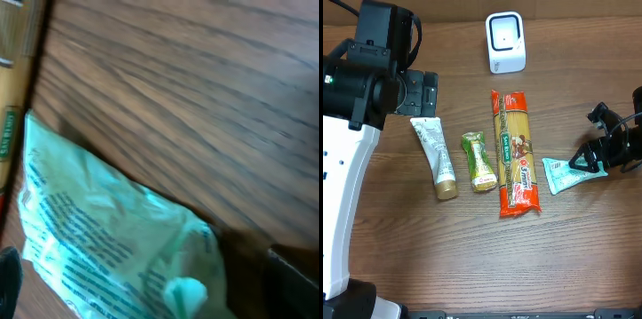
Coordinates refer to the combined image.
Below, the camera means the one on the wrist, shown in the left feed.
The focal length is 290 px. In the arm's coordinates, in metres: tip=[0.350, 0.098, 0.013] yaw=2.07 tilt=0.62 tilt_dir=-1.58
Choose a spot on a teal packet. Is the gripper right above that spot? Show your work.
Teal packet: pixel (117, 239)
Going straight down, the gripper lands at: (140, 263)
Gap right in the image: about -0.011 m
Gap up in the image: about 0.006 m
Image right, in the arm's axes = (cos(yaw), sin(yaw)) = (cos(2.07), sin(2.07)) = (-0.479, 0.878)
Image up, in the arm's axes = (-sin(yaw), cos(yaw)) = (-0.878, -0.479)
Move = gap right * image right + gap up * image up = -0.011 * (-0.479, 0.878) + 0.006 * (-0.878, -0.479) = (0.000, -0.013) m
New position = tip + move = (0.350, 0.098) + (0.000, -0.013) = (0.350, 0.085) m
Distance to move = sqrt(0.000^2 + (-0.013)^2) = 0.013 m
Lined up (within 0.02 m)? 0.013 < 0.02, so yes
